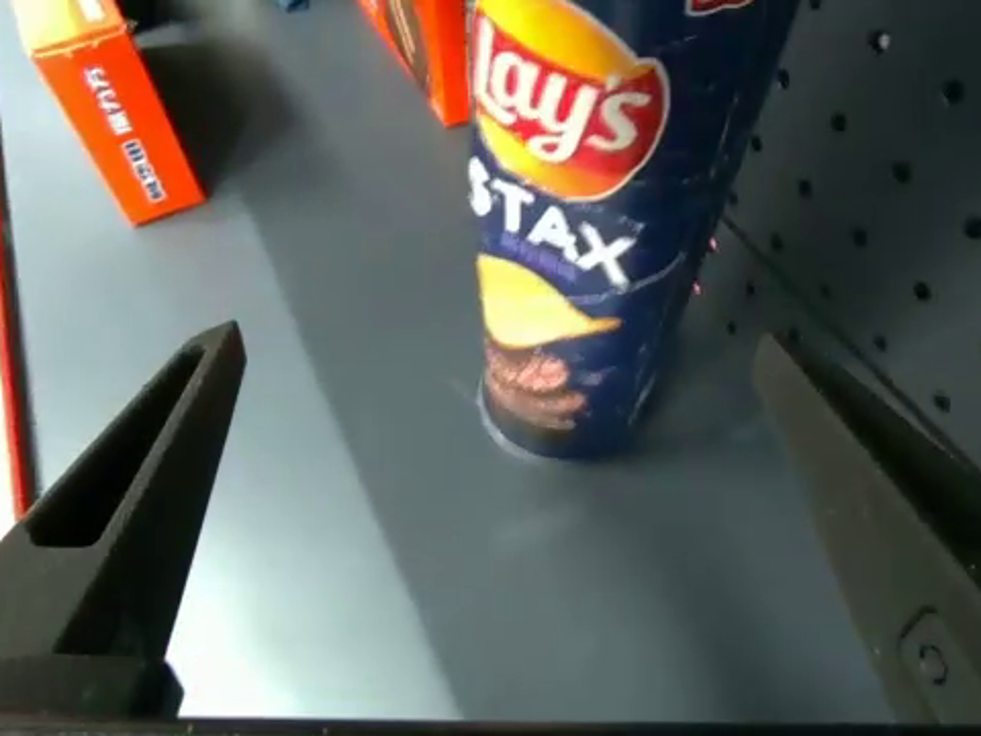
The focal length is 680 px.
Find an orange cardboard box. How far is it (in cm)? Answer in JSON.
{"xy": [113, 103], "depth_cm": 30.9}
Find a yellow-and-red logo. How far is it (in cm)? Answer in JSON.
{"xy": [567, 103], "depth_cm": 14.1}
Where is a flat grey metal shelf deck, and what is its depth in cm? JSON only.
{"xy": [336, 553], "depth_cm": 26.8}
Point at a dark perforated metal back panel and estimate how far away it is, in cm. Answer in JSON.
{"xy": [971, 185], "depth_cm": 17.5}
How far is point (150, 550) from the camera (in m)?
0.084
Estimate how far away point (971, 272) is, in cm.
18.4
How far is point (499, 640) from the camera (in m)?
0.249
